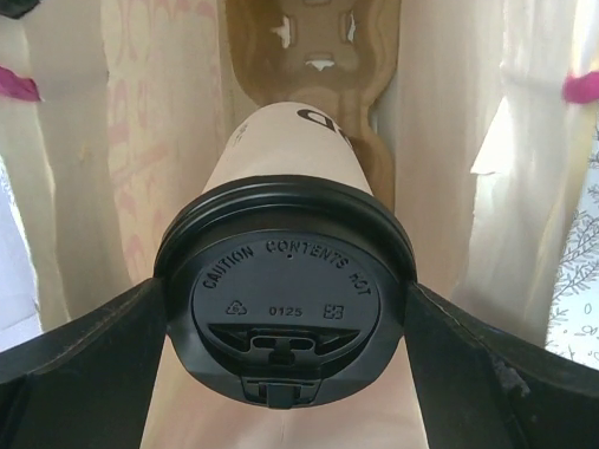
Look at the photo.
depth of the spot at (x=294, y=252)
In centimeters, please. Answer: I'd say 13.5 centimeters.
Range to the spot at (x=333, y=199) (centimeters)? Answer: Roughly 13.5 centimeters from the viewpoint.
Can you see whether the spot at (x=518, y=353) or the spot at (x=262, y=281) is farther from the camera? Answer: My answer is the spot at (x=262, y=281).
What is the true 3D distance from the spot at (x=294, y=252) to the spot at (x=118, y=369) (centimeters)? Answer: Looks like 5.6 centimeters.
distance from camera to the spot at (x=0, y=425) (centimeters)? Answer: 6.1 centimeters from the camera.
